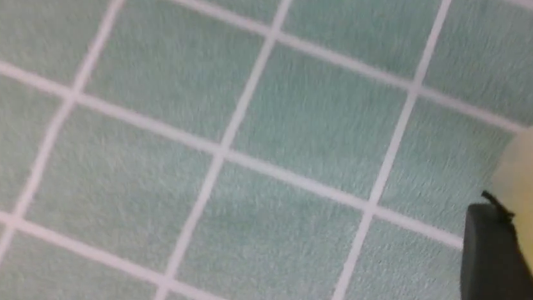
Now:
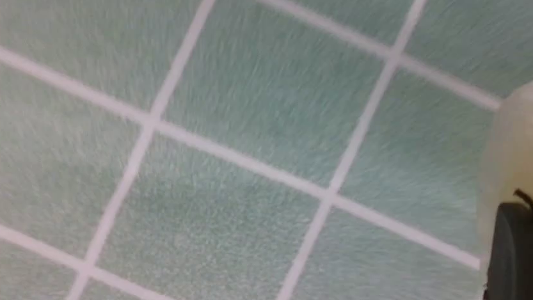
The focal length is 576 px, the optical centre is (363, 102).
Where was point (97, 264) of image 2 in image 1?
[175, 277]
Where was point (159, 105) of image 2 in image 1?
[228, 138]
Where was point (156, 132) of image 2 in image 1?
[225, 160]
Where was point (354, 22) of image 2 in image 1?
[380, 63]
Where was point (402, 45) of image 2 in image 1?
[420, 78]
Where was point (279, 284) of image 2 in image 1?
[332, 287]
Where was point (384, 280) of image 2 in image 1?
[423, 277]
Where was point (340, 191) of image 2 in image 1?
[379, 202]
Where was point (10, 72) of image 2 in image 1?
[106, 119]
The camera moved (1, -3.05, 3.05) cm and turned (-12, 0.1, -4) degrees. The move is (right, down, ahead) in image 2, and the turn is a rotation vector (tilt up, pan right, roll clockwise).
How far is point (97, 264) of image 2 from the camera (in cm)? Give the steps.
Match in image 1: (175, 277)
Lens distortion: small
Without the rotation = (175, 277) rotated by (12, -0.1, 4) degrees = (174, 139)
Disparity in y = 139 − 264 = -125 px
Pixels from centre = 139 − 102 = 37 px
Depth = (focal length × move down − pixels from centre × move ahead) ÷ disparity = (576 × (-3.05) − 37 × 3.05) ÷ (-125) = (-1756.8 − 112.85) ÷ (-125) = -1869.65 ÷ (-125) = 15.0 cm
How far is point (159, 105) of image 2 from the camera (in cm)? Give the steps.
Match in image 1: (228, 138)
Lens distortion: small
Without the rotation = (228, 138) rotated by (12, -0.1, 4) degrees = (228, 7)
Disparity in y = 7 − 105 = -98 px
Pixels from centre = 7 − 102 = -95 px
Depth = (focal length × move down − pixels from centre × move ahead) ÷ disparity = (576 × (-3.05) − (-95) × 3.05) ÷ (-98) = (-1756.8 − (-289.75)) ÷ (-98) = -1467.05 ÷ (-98) = 15.0 cm
